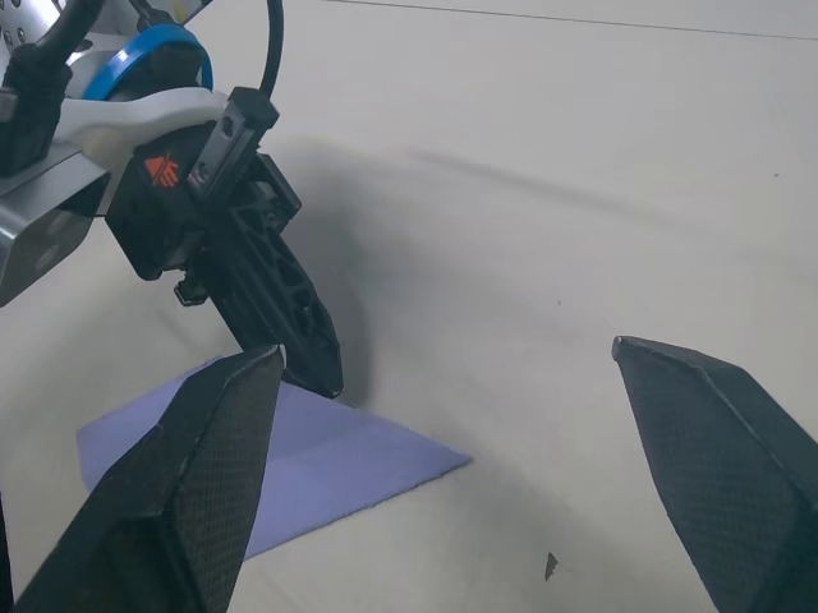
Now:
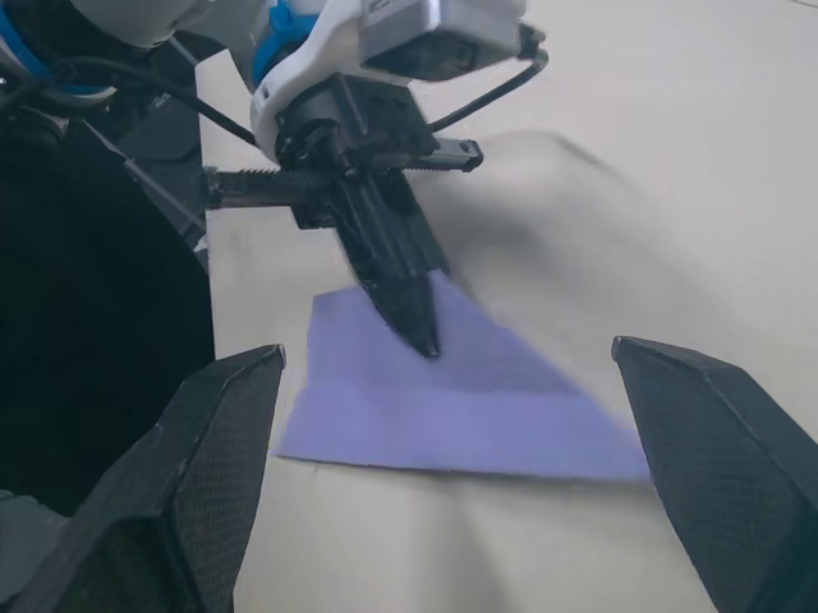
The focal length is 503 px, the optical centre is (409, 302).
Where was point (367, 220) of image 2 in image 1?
moved
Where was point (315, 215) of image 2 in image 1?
moved
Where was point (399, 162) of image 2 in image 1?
moved
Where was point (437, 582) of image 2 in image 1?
out of view
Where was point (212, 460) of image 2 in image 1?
on the gripper
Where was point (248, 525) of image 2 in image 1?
on the gripper
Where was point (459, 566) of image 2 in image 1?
out of view
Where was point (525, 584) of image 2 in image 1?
out of view
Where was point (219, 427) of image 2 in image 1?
on the gripper
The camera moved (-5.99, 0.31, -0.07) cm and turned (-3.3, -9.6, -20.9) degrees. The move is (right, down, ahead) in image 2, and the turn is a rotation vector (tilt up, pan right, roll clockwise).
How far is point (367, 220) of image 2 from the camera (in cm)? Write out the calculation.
Same point in image 1: it moved, so can't triangulate
Depth ≈ 18.9 cm
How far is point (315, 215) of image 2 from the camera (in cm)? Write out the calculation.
Same point in image 1: it moved, so can't triangulate
Depth ≈ 20.1 cm
